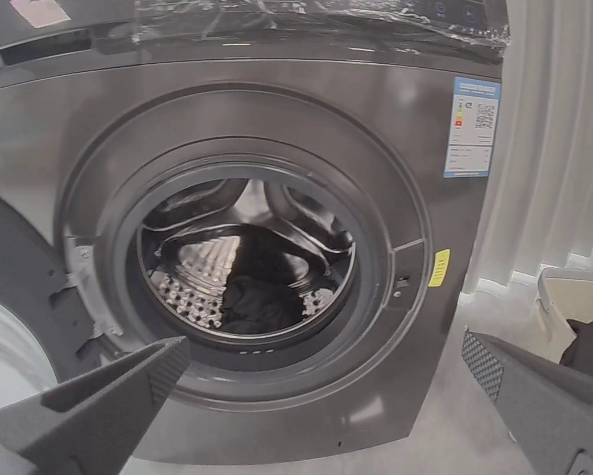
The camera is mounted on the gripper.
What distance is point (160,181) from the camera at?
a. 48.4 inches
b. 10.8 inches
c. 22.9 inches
b.
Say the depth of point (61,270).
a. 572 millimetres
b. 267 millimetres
b.
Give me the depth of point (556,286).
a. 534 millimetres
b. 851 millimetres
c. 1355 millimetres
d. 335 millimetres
a.
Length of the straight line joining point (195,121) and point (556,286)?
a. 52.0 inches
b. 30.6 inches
b.
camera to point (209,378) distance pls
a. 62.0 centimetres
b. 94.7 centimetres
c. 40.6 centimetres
c.
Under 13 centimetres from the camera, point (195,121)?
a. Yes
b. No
b.
